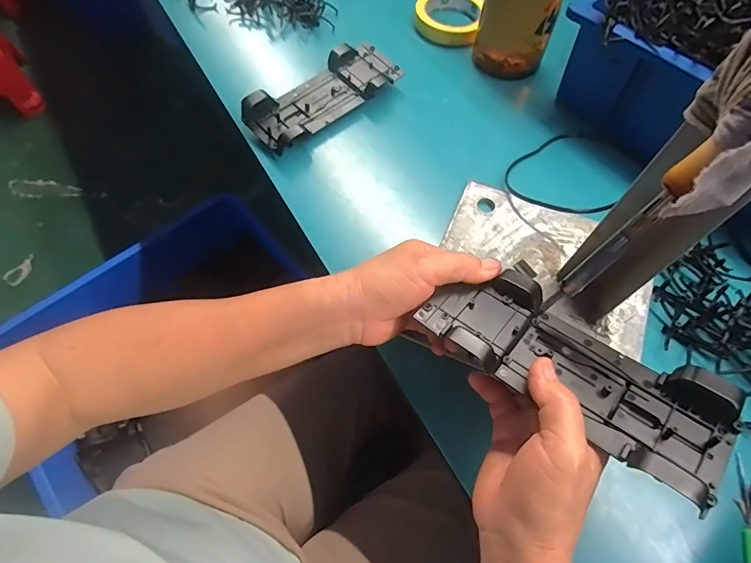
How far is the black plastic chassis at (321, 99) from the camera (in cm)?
50.2
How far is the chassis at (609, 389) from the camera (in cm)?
27.7
